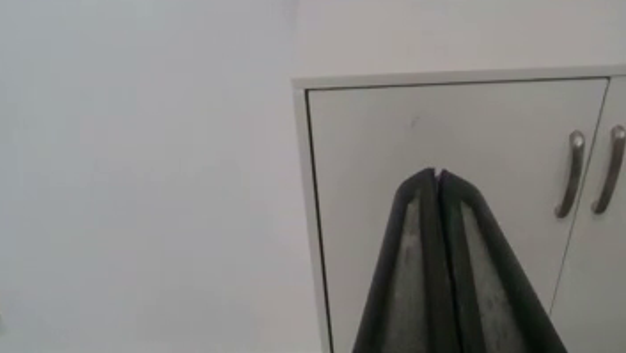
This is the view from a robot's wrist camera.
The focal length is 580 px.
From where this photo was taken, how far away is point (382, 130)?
43.2 cm

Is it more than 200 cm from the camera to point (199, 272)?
No

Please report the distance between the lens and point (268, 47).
68.8 cm

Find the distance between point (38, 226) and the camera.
83.5 cm

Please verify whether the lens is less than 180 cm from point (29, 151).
Yes

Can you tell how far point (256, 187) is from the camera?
79.7 cm

